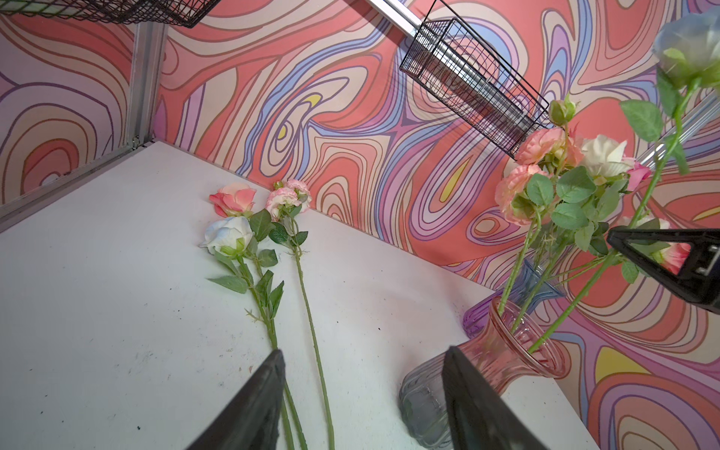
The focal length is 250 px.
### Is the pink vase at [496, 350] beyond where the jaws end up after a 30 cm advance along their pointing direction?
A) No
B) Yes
A

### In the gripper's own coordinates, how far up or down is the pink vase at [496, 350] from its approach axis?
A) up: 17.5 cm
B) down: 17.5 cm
B

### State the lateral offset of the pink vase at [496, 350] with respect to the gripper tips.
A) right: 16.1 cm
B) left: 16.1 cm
A

